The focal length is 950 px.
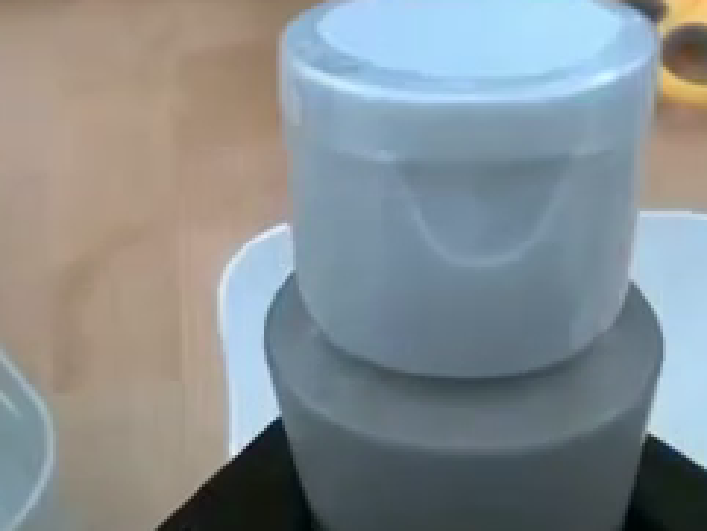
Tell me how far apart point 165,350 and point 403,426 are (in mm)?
260

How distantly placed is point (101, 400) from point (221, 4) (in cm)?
20.6

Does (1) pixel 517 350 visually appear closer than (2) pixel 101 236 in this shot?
Yes

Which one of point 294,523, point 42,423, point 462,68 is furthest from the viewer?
point 42,423

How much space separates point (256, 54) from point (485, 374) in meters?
0.362

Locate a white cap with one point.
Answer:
(467, 168)

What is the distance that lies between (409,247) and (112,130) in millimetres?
342

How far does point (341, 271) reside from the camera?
61mm

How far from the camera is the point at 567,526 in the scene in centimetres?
6.7

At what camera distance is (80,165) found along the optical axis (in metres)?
0.369

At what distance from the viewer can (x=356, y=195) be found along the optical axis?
57mm

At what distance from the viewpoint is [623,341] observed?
0.064m

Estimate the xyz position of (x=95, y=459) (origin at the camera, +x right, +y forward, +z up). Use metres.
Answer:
(-0.079, 0.290, -0.059)

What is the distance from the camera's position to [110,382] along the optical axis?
0.307 m

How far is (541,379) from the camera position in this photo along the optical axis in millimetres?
62

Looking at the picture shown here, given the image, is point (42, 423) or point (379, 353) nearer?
point (379, 353)

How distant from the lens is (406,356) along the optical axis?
0.201 feet

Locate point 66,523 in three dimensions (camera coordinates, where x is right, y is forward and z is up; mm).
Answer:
(-67, 220, -60)
